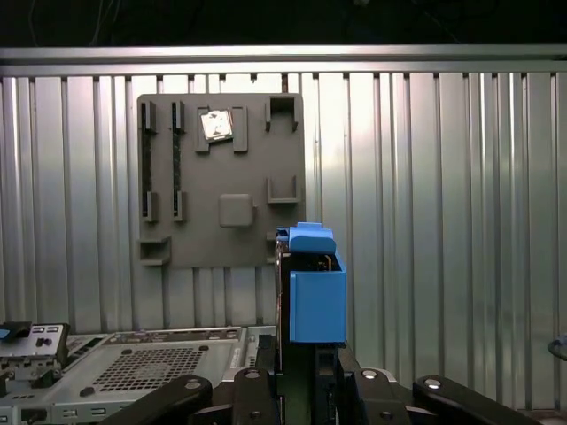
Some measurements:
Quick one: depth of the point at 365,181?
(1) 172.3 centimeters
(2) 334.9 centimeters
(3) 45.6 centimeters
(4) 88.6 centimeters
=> 3
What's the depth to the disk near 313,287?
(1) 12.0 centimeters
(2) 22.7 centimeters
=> 1
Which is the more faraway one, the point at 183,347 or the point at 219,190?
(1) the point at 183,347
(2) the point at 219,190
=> 2
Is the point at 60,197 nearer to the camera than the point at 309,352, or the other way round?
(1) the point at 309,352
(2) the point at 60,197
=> 1
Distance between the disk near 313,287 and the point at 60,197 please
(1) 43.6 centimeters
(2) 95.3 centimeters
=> 1
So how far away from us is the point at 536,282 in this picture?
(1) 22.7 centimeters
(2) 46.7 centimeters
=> 2
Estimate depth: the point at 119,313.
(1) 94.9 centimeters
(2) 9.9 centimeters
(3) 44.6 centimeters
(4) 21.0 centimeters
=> 3
